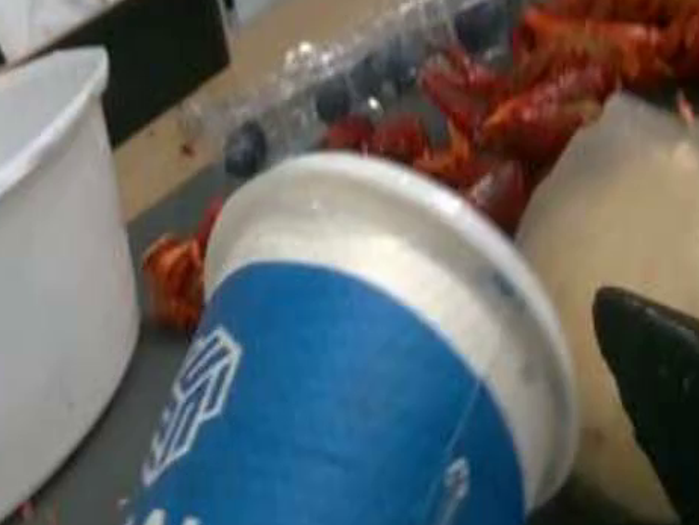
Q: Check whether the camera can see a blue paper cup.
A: Yes.
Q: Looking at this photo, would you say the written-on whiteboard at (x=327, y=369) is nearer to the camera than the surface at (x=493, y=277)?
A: Not in view.
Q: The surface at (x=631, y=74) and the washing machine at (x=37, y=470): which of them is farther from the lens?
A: No washing machine in this image.
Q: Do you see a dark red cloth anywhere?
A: No.
